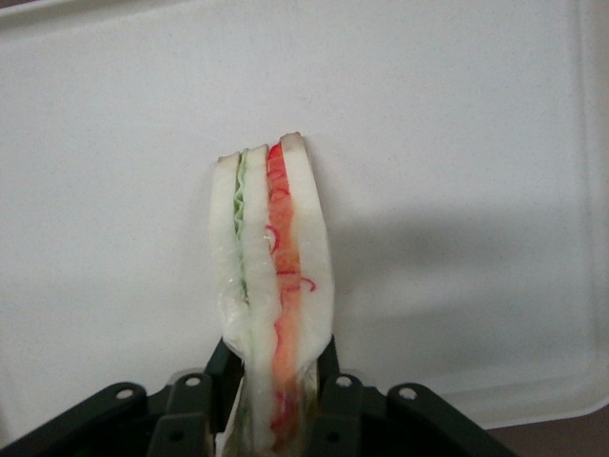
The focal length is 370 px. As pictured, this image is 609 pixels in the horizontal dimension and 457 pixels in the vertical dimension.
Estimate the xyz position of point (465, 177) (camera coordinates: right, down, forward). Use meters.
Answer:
(0.085, -0.030, 0.197)

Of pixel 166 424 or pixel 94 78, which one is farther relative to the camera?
pixel 94 78

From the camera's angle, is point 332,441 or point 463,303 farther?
point 463,303

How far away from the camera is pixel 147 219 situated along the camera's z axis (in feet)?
0.681

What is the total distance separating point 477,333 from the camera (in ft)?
0.691

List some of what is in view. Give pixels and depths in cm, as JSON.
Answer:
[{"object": "cream tray", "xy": [456, 143], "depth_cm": 19.4}, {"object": "sandwich", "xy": [271, 268], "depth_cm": 13.7}]

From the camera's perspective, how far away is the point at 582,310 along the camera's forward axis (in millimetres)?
207

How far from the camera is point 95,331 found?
220 mm

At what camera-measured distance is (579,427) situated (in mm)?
218

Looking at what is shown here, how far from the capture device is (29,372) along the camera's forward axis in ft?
0.741

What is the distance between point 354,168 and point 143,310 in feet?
0.484

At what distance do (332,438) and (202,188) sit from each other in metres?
0.152

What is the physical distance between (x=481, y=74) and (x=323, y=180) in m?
0.098

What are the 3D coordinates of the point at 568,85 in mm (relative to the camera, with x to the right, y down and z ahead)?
(134, -76, 188)

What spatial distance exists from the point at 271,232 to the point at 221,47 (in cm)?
11.4

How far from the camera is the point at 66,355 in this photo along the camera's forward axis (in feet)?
0.733

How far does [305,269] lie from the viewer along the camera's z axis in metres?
0.136

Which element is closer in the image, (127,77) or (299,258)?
(299,258)
